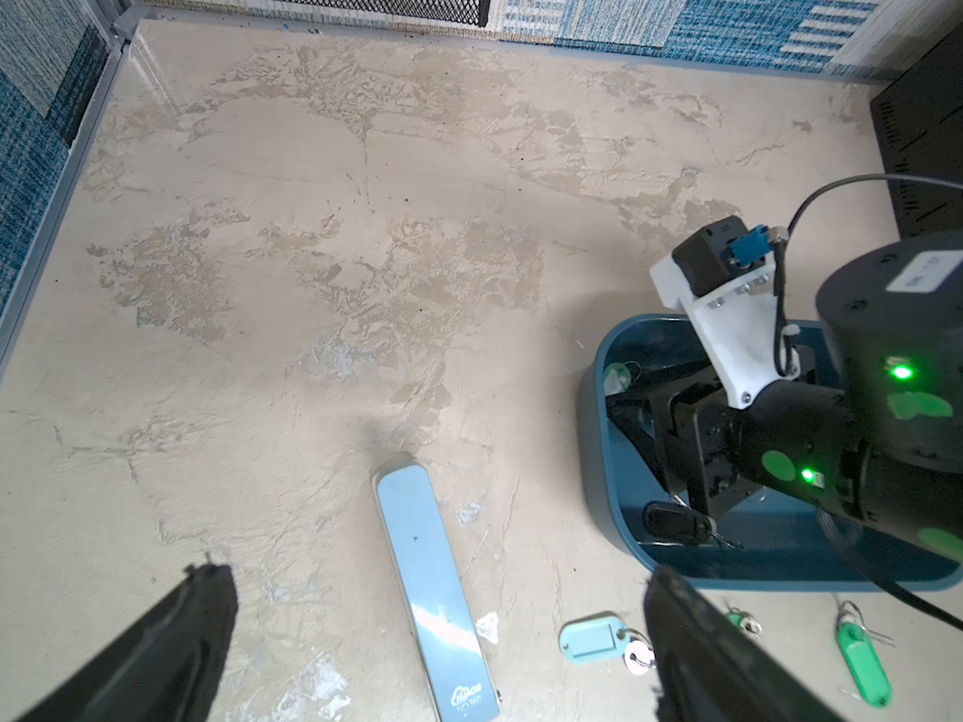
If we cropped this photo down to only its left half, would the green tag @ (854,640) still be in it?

no

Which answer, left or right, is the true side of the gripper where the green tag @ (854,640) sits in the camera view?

right

